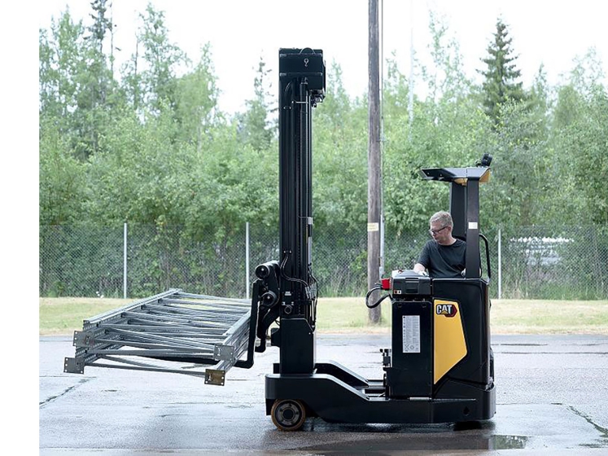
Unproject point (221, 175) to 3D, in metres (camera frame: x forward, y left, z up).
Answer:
(24.75, 2.18, 1.39)

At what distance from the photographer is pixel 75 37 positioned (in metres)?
31.7

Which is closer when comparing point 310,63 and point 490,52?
point 310,63

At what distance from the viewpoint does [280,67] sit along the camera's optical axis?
8.56 meters

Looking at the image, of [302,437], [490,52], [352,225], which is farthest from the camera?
[490,52]

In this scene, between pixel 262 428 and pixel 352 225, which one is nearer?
pixel 262 428

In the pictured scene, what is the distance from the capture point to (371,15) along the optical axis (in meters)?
17.7

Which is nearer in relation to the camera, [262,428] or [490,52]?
[262,428]

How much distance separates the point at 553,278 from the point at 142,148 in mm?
11303

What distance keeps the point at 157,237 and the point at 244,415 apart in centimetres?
1436

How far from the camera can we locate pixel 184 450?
7.57 m

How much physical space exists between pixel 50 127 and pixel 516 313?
15563mm

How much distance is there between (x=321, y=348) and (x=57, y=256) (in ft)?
35.0

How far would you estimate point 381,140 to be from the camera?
57.4 ft

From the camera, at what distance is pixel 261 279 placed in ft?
27.5

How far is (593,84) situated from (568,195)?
12.8ft

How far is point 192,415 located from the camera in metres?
9.20

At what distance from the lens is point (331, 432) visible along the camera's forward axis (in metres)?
8.25

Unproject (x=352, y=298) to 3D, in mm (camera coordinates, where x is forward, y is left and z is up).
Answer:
(22052, -1159, -1672)

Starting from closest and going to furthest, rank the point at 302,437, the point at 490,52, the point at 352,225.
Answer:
the point at 302,437 → the point at 352,225 → the point at 490,52

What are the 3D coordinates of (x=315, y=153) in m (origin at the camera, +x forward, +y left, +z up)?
(25.07, -0.31, 2.01)

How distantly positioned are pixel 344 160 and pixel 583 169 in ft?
21.0

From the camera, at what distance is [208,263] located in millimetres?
23024
